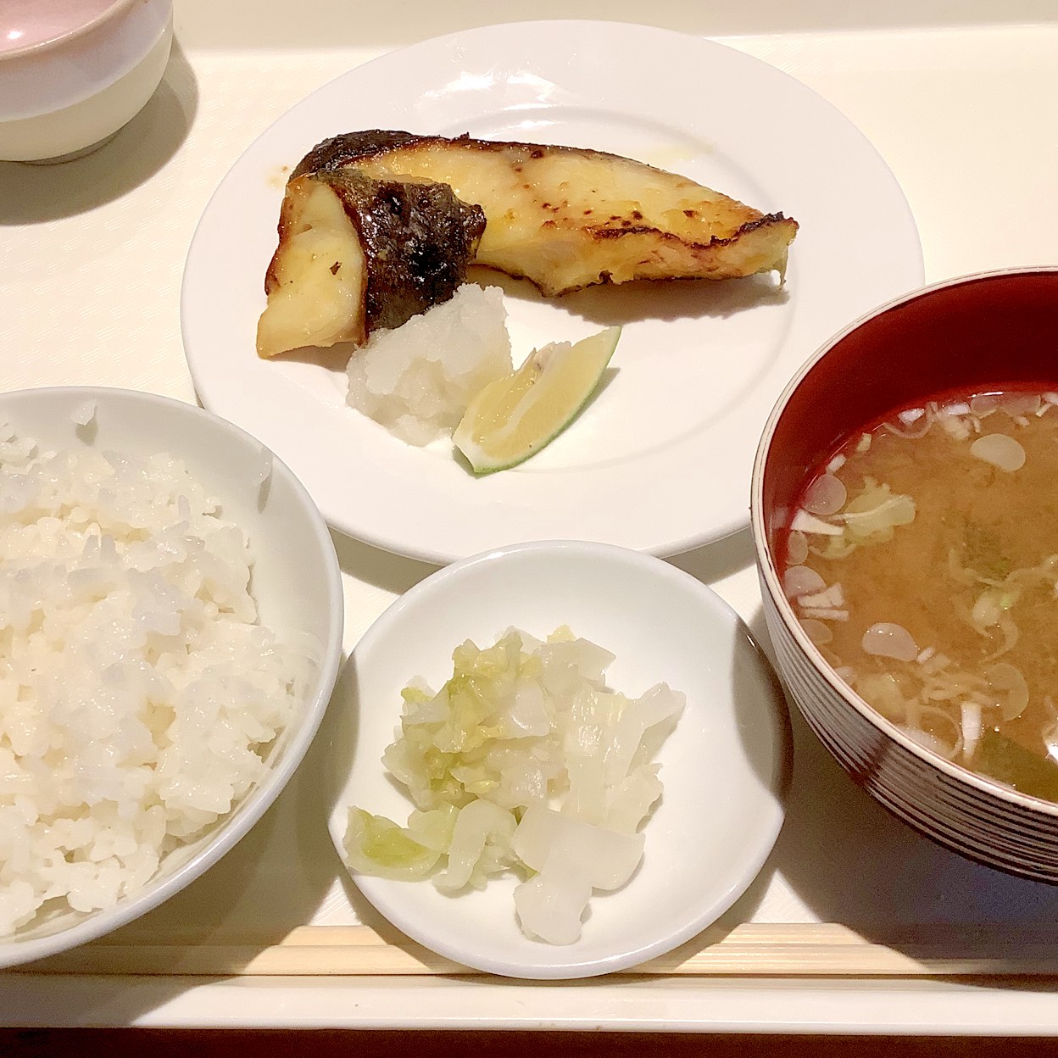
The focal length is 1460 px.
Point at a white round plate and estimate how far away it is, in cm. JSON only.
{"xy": [668, 333], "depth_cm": 42.0}
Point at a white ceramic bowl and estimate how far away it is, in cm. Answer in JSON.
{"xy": [694, 758], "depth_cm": 33.7}
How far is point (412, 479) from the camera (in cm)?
38.0
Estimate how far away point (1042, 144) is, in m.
0.46
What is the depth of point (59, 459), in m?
0.35
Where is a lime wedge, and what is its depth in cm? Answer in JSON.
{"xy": [532, 403], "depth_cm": 39.4}
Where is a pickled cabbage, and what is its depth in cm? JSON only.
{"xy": [523, 780], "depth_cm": 32.1}
